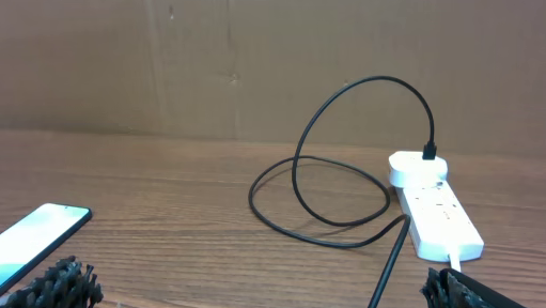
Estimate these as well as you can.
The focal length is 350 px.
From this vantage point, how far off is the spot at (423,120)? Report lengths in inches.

I'd say 23 in.

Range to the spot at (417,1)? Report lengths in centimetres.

Maybe 52 cm.

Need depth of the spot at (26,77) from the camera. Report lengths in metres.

The spot at (26,77) sits about 0.68 m away.

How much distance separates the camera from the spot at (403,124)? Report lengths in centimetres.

I'd estimate 60 cm.

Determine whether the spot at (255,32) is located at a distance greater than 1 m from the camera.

No

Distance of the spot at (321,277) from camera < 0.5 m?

Yes

